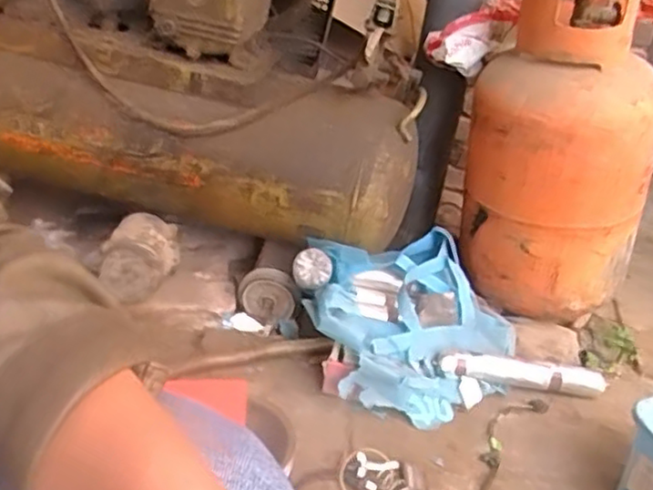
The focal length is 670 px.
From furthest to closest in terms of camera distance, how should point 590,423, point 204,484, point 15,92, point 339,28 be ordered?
point 339,28, point 15,92, point 590,423, point 204,484

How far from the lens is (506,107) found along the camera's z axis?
1.051m

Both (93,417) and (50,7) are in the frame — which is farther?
(50,7)

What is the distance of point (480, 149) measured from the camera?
112.8 cm

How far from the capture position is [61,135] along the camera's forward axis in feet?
3.673

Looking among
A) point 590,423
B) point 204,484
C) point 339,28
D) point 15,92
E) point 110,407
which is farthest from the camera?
point 339,28

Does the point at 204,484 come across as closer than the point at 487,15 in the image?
Yes

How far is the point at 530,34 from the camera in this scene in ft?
3.460

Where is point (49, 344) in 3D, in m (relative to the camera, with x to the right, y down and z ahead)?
(-0.121, 0.043, 0.291)

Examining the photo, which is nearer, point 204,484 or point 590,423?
point 204,484

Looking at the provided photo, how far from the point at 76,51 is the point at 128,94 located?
0.355ft

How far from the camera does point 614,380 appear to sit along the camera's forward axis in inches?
44.56

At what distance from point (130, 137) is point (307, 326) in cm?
44.6

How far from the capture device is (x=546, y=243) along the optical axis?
3.619 feet

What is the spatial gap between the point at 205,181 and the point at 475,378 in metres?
0.544

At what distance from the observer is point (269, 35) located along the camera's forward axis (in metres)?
1.195

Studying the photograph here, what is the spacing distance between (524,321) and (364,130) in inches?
17.83

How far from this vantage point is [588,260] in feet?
3.612

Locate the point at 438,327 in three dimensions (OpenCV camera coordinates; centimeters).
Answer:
(18.5, 13.6, 110.3)

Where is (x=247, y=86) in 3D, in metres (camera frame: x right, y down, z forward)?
(-0.129, -0.259, 1.091)

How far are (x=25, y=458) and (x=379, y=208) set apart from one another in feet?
2.792

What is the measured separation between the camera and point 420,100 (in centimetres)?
110.1

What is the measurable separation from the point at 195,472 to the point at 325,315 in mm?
757
